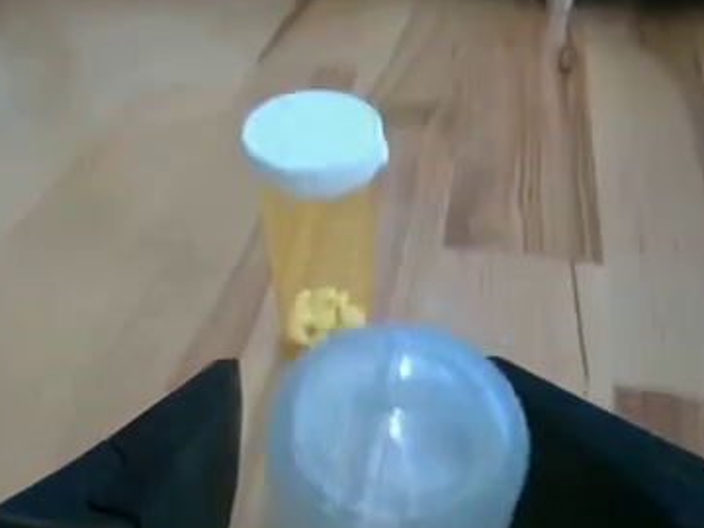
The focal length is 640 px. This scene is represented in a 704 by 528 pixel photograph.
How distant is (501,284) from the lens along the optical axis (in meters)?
0.173

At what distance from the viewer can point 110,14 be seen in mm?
306

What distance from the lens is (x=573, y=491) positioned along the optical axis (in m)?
0.075

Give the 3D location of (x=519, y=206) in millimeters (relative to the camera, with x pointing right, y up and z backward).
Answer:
(50, 17, -196)

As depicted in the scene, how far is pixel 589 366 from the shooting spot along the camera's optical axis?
15.4 centimetres

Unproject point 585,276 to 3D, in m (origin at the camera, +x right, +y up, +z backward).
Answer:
(0.063, -0.004, -0.175)

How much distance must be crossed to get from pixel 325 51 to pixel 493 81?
7.2 centimetres

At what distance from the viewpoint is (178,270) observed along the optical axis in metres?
0.179

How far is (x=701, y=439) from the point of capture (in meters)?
0.140

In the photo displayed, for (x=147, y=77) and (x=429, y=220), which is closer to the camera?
(x=429, y=220)

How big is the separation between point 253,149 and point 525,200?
0.109 meters

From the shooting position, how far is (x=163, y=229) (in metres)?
0.191

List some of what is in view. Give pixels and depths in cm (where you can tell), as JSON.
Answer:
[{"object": "yellow bottle", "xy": [315, 216], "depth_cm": 12.0}, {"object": "clear medicine bottle", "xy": [397, 450]}]

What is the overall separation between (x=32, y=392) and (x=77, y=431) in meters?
0.018

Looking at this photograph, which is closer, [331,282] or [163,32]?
[331,282]

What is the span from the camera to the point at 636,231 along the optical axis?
0.188 metres

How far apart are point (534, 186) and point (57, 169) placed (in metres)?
0.160

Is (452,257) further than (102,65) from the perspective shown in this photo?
No
